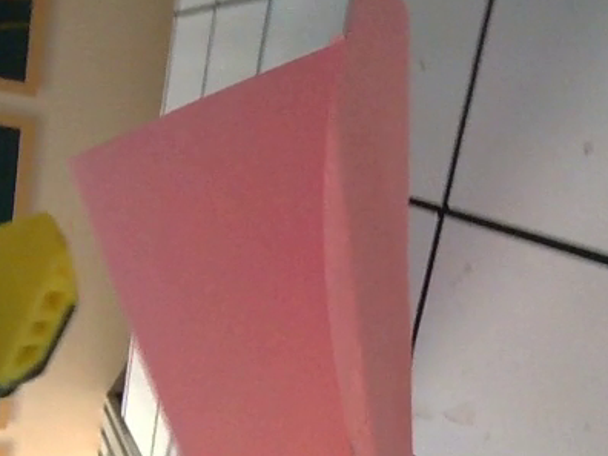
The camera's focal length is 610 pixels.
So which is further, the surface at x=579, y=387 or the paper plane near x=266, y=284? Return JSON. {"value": "surface at x=579, y=387"}
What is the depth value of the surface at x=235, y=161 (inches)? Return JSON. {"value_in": 5.1}
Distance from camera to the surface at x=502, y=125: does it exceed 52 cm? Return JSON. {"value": false}
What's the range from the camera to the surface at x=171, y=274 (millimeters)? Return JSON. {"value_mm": 136}
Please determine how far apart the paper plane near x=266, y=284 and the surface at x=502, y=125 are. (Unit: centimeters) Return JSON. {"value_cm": 12.6}
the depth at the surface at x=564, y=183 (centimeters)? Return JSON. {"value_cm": 19.0}
